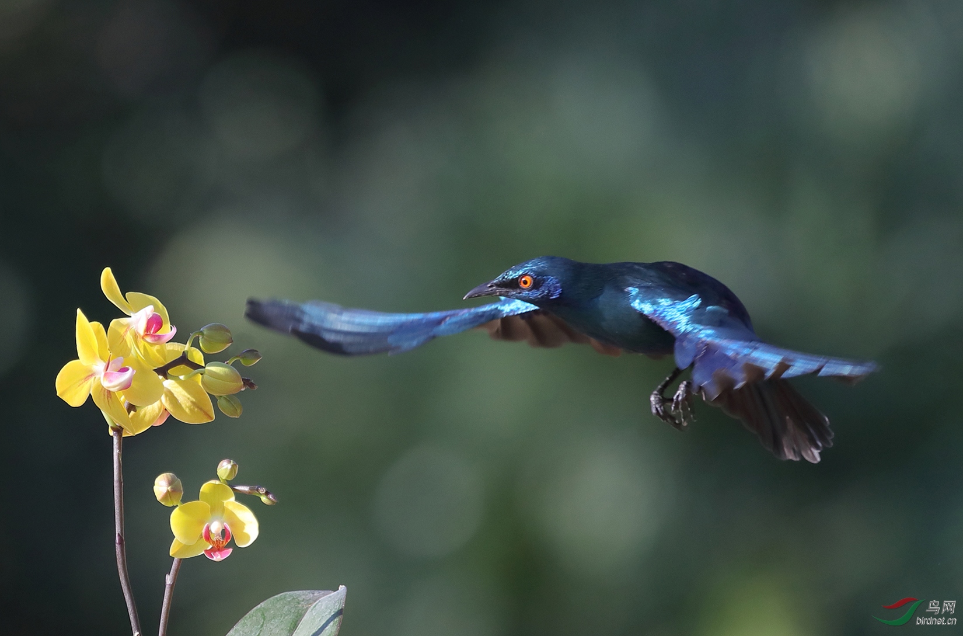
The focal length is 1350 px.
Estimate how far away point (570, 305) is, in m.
0.742
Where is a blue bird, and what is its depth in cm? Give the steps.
Location: (611, 329)
Edge pixels: (250, 299), (862, 376)
Size in pixels = √((862 − 250)² + (376 − 299)²) = 617 px
True size ≈ 33.6 cm
Distance = focal length × true size / size in pixels = 1350 × 33.6 / 617 = 73.5 cm
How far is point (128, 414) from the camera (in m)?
0.612
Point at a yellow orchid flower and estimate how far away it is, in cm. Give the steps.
Location: (106, 376)
Edge pixels: (77, 353), (145, 406)
Size in pixels = √((145 − 77)² + (406 − 353)²) = 86 px
True size ≈ 3.8 cm
Distance = focal length × true size / size in pixels = 1350 × 3.8 / 86 = 59.7 cm
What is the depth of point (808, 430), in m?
0.778
